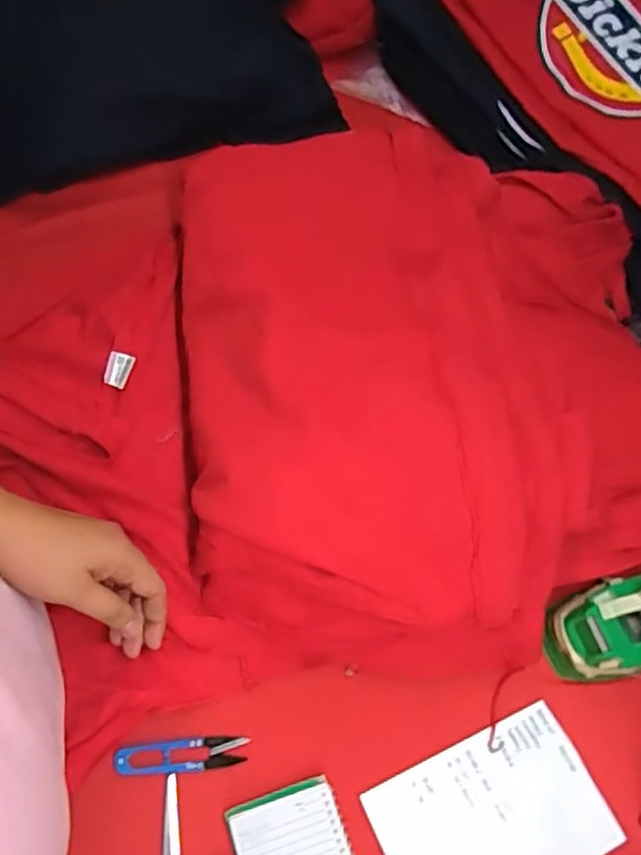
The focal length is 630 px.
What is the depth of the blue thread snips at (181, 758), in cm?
50.0
